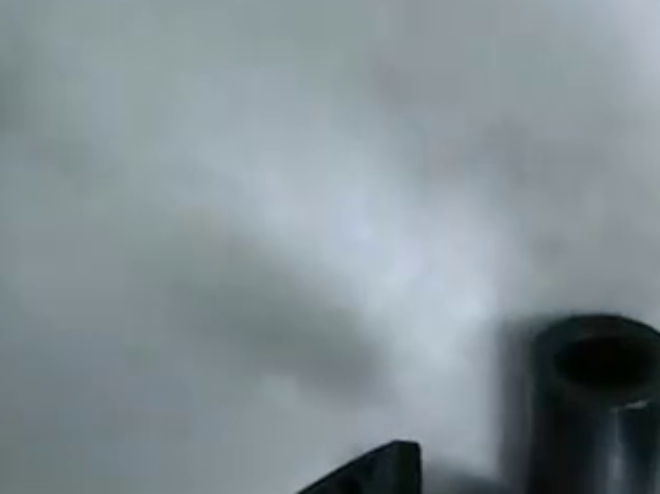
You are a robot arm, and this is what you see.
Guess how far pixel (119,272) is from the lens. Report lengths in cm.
roughly 12.2 cm

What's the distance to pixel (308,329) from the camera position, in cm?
roughly 12.2 cm

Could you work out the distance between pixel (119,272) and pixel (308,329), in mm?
roughly 23 mm

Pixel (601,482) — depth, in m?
roughly 0.111 m

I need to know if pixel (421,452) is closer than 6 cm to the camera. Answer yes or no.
no

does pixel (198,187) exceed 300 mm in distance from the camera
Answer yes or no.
no

